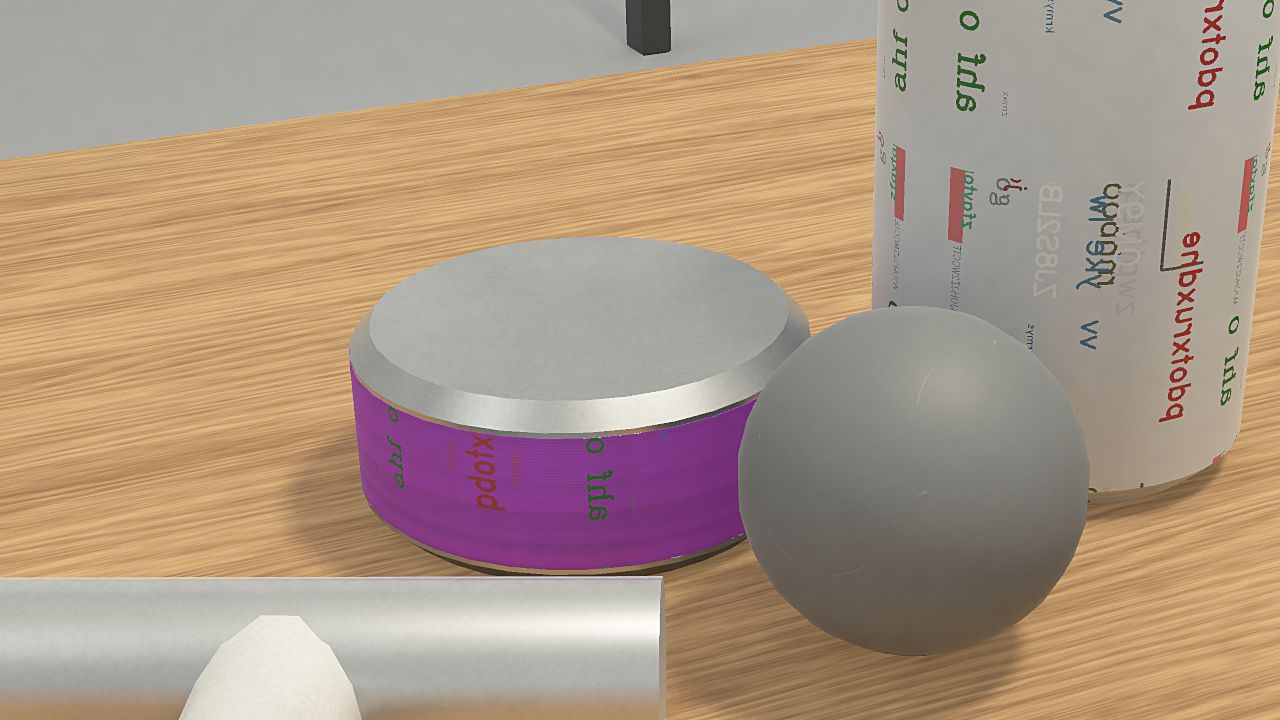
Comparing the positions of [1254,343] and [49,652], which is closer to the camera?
[49,652]

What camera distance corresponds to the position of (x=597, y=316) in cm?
34.8

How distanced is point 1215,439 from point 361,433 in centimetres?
15.6

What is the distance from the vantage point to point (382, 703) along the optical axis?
0.271 meters

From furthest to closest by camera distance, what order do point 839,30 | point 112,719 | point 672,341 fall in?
point 839,30
point 672,341
point 112,719

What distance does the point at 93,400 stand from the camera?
40.4 cm

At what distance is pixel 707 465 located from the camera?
1.060 ft

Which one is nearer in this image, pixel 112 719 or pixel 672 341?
pixel 112 719

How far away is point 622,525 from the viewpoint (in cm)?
32.1

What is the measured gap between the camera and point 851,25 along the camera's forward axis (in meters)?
3.032

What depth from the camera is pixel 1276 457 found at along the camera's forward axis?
365 mm

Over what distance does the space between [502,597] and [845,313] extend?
178 millimetres

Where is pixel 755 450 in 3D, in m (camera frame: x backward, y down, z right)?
(-0.293, 0.014, 0.018)

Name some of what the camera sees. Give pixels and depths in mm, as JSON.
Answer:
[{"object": "ball", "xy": [913, 480], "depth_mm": 275}]

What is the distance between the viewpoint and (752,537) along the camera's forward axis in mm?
297

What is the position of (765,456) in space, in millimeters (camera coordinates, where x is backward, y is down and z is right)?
(-289, 15, 19)

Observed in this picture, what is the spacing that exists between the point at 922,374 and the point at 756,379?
5.1 centimetres

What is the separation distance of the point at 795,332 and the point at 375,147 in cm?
24.6
